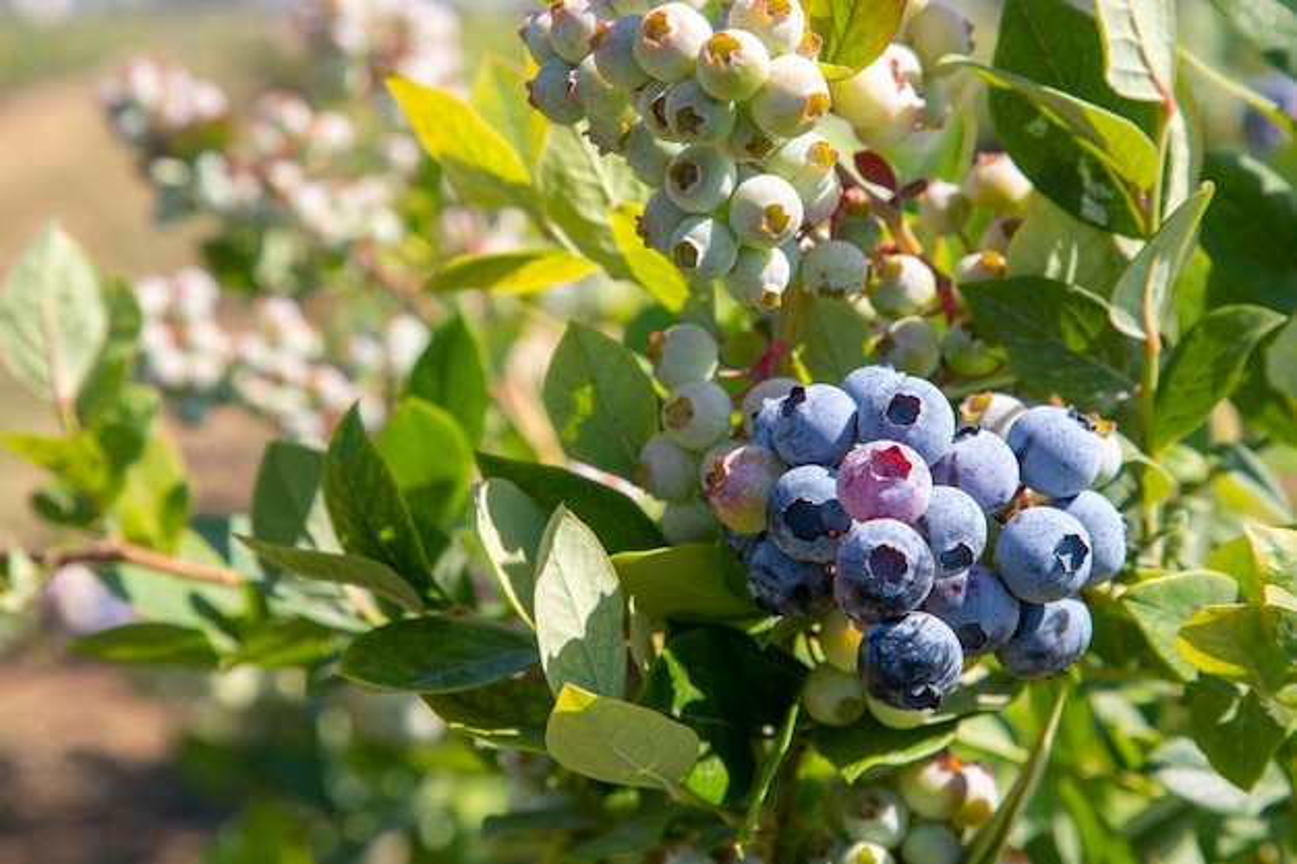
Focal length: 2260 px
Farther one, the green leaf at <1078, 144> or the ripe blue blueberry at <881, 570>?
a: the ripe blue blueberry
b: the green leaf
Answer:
b: the green leaf
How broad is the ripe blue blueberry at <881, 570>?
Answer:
0.015 m
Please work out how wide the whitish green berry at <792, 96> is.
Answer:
0.012 m
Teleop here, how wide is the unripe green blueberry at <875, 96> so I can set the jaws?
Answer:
0.013 m
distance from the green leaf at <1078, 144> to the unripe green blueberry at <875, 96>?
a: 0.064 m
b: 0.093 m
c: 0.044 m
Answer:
c: 0.044 m
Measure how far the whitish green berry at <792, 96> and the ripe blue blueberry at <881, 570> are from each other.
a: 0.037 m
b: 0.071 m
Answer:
b: 0.071 m
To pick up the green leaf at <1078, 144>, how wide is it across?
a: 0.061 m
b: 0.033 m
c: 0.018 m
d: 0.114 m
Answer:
c: 0.018 m
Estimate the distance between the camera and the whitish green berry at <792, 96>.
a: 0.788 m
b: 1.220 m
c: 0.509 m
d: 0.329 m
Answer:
d: 0.329 m
